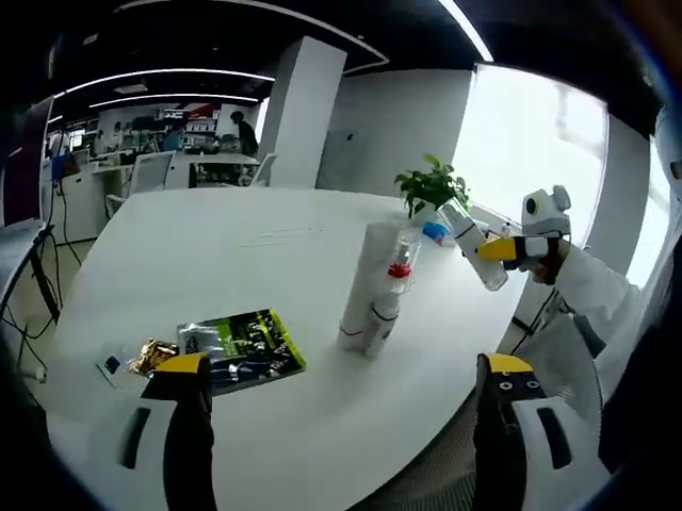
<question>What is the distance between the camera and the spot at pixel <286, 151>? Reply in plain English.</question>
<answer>The depth is 2.71 m.</answer>
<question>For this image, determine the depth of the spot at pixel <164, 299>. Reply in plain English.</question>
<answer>Its depth is about 0.28 m.</answer>
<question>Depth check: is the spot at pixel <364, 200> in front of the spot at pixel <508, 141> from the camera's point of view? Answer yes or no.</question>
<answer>yes</answer>
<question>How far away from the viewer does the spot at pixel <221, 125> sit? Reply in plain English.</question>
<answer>That's 4.40 m.</answer>
